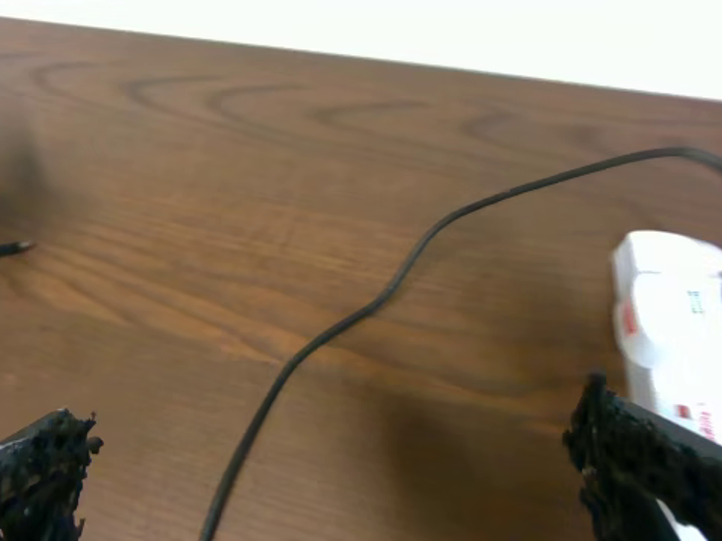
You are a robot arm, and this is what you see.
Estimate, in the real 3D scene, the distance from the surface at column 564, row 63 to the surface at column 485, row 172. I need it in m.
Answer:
Roughly 0.162 metres in a straight line.
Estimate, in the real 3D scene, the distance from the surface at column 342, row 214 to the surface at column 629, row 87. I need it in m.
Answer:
Roughly 0.313 metres in a straight line.
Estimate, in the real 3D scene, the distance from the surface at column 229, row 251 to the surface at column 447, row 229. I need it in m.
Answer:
Roughly 0.159 metres in a straight line.
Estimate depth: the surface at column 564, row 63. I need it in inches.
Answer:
It's about 18.6 inches away.
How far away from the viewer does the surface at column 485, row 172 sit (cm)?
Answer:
About 40.2 centimetres.
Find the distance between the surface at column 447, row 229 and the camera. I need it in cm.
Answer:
Roughly 36.3 centimetres from the viewpoint.
